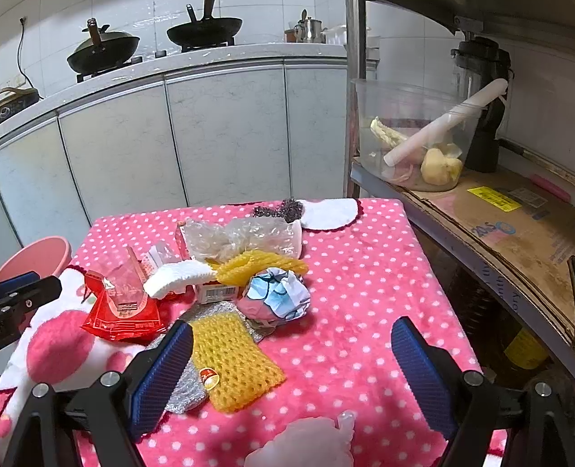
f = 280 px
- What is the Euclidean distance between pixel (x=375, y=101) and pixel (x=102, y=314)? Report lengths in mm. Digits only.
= 520
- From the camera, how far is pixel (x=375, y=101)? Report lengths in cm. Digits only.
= 44.9
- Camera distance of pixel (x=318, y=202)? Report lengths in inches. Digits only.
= 16.4
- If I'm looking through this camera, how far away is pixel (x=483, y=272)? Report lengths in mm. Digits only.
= 286
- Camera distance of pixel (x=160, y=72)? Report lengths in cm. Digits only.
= 69.2
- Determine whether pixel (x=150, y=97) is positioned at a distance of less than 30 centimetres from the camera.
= Nope.
